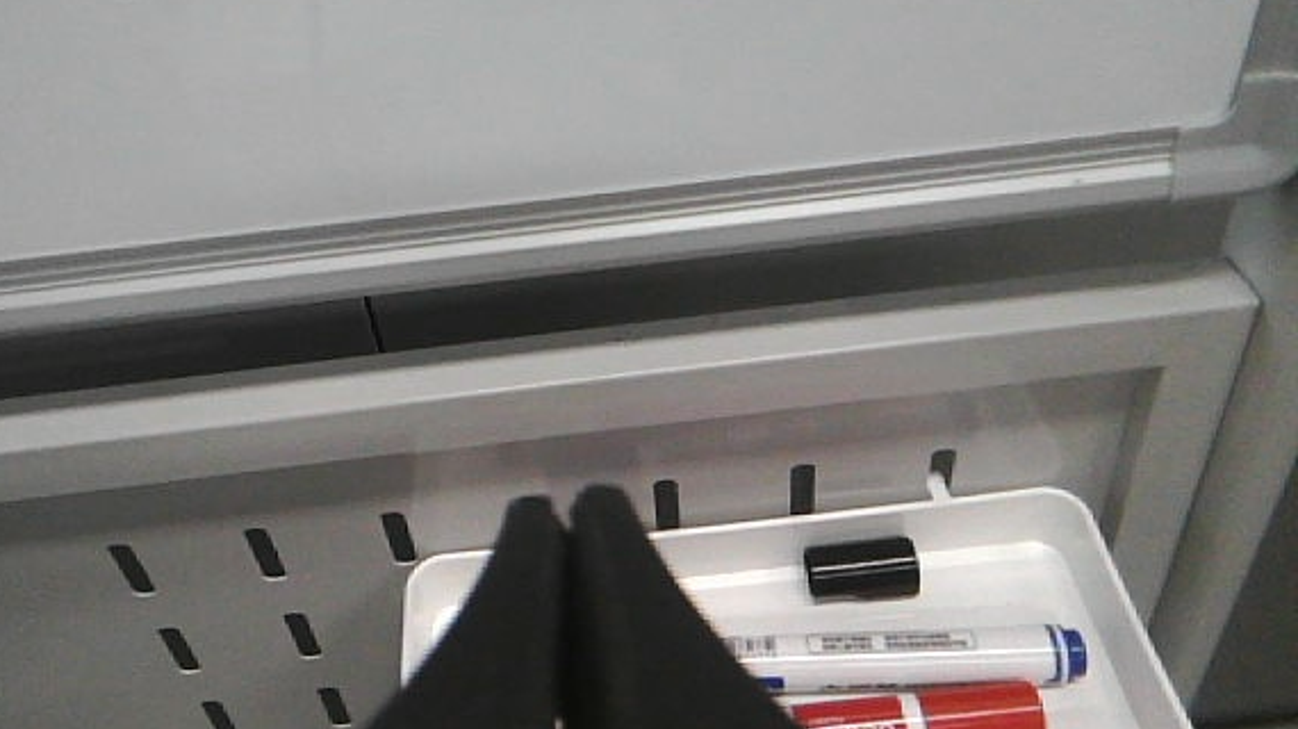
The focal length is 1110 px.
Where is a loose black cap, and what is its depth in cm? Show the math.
Position in the image: (859, 566)
Edge pixels: (807, 576), (918, 565)
Size in the image = √((918 − 807)² + (576 − 565)²) = 112 px
True size ≈ 3.6 cm
Distance = focal length × true size / size in the image = 1110 × 3.6 / 112 = 35.7 cm
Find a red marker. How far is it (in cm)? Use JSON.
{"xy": [923, 723], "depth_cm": 33.1}
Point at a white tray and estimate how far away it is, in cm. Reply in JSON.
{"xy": [1082, 552], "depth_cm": 37.0}
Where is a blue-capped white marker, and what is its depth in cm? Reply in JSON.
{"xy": [934, 654], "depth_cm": 34.9}
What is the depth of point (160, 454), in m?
0.328
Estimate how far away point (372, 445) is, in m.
0.336
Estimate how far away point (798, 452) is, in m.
0.363
